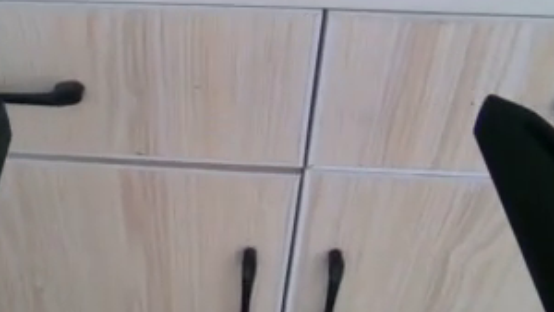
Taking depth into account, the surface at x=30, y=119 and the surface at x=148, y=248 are six inches apart.
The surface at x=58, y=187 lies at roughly eighteen inches from the camera.
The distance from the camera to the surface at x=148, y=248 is nineteen inches.
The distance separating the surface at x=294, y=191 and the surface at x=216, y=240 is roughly three inches.
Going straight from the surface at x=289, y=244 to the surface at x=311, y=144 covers four inches.
